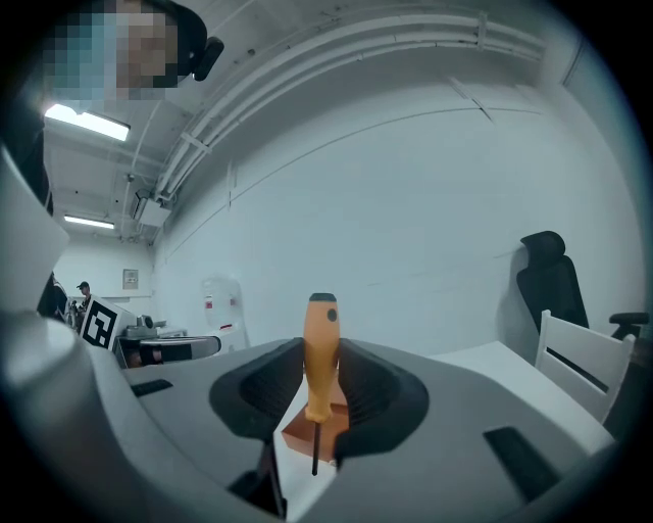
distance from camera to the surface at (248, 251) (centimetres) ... 126.8
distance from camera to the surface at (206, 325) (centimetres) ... 153.4
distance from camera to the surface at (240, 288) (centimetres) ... 128.6
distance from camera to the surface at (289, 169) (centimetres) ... 116.2
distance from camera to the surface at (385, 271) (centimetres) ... 81.2
